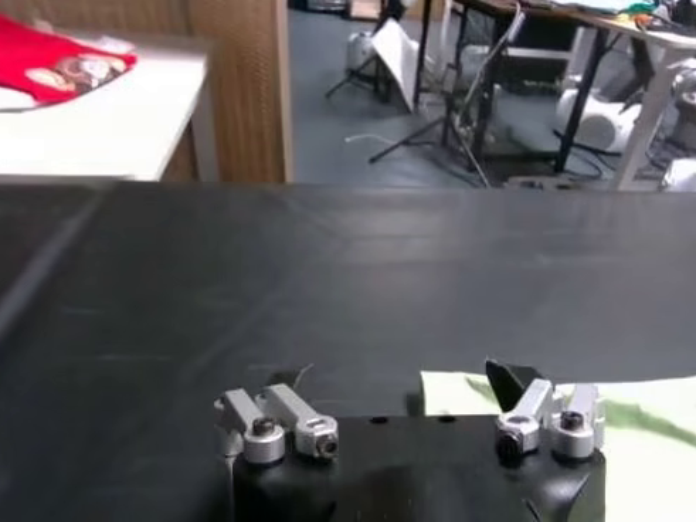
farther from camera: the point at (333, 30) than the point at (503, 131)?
yep
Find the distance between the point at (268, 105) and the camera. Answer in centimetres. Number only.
84
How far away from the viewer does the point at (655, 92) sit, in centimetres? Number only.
147
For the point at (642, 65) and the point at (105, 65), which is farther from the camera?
point at (642, 65)
